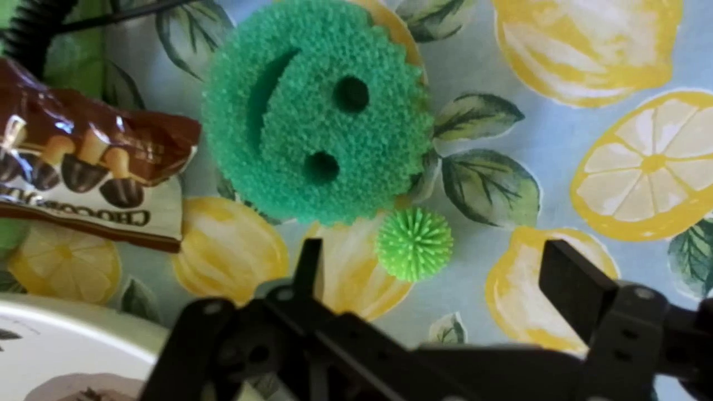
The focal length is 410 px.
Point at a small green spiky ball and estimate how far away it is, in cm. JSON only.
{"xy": [415, 244], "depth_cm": 19.6}
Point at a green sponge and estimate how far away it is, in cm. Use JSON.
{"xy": [303, 120], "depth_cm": 17.1}
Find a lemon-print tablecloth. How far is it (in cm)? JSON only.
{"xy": [551, 150], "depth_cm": 20.0}
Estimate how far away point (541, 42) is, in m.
0.186
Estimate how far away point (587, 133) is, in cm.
19.6
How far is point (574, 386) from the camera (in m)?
0.074
